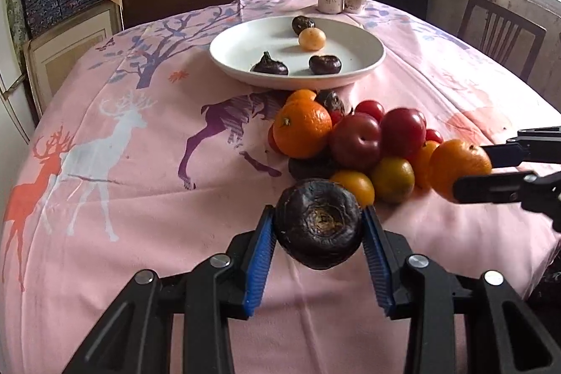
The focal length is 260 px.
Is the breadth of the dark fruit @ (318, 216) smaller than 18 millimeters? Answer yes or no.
No.

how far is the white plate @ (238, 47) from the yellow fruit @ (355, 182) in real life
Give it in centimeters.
Approx. 31.3 centimeters.

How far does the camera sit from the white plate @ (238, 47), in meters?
Approx. 0.376 meters.

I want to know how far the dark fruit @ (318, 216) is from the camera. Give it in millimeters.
Approx. 106 millimeters.

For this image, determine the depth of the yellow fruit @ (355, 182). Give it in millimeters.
Approx. 173 millimeters.

